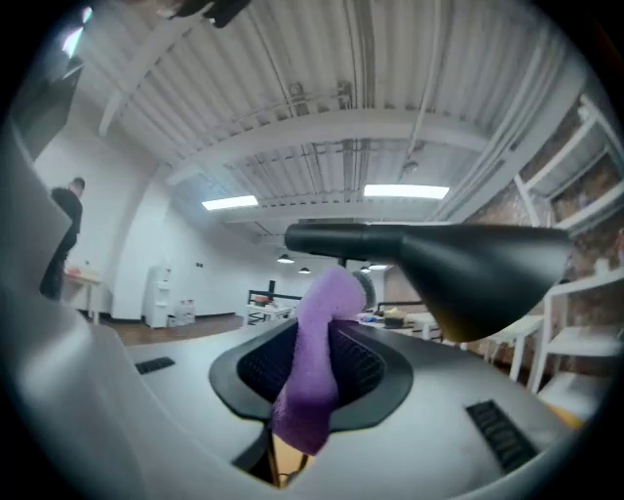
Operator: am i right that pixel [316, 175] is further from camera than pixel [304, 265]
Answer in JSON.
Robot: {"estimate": false}
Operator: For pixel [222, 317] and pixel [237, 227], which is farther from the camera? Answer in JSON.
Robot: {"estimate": "pixel [237, 227]"}
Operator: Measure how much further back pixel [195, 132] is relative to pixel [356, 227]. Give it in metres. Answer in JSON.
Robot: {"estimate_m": 1.30}
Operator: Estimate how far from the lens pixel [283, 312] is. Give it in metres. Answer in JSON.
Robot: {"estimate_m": 2.28}
